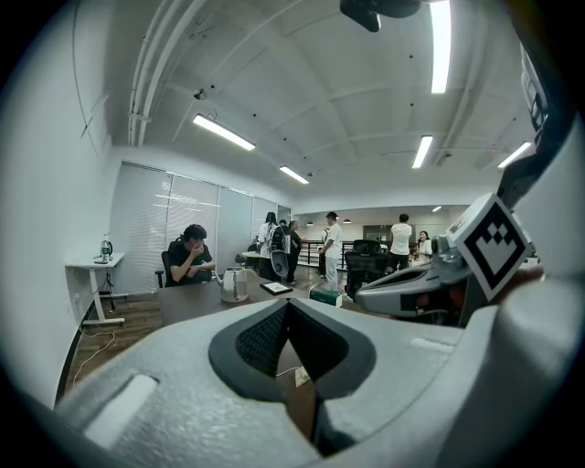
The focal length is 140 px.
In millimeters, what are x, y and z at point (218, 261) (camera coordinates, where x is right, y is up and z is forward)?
(-1747, -744, 3131)

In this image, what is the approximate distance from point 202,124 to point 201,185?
1.464 metres

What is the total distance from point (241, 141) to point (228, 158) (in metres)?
1.385

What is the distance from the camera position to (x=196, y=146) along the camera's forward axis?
8.500 feet

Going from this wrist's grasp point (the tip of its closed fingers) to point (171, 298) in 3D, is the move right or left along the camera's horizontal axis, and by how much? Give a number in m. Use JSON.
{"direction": "left", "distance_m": 0.680}

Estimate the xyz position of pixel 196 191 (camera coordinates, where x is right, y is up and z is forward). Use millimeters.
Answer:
(-2105, 910, 2715)

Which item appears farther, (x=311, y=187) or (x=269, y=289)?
(x=311, y=187)

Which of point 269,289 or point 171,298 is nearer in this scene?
point 171,298

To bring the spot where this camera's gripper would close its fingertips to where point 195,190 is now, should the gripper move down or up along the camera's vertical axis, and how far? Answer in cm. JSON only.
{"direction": "up", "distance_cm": 98.2}

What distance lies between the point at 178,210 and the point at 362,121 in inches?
179.89

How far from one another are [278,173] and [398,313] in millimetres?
5293

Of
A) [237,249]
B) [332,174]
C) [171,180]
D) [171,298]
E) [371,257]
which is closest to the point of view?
[171,298]

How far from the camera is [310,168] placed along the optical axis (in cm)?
476.4

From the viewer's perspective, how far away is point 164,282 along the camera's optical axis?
2116 mm

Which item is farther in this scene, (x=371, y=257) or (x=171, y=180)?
(x=171, y=180)

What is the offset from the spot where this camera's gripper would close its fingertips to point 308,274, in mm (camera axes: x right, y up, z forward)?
(595, -1303, 4096)

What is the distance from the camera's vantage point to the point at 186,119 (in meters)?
2.003

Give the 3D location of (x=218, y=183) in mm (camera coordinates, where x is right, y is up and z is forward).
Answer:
(-1779, 1227, 3174)

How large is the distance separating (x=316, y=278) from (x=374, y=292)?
3952mm

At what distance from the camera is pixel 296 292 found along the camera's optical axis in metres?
0.876

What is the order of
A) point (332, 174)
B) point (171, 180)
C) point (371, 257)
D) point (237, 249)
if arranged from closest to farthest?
point (371, 257)
point (171, 180)
point (237, 249)
point (332, 174)

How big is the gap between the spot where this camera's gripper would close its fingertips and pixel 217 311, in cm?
67.4

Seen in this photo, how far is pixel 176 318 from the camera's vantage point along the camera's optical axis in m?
0.442

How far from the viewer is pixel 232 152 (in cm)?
341.0

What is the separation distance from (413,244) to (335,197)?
3.141 m

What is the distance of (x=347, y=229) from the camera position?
5.031m

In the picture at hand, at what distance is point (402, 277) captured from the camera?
148 millimetres
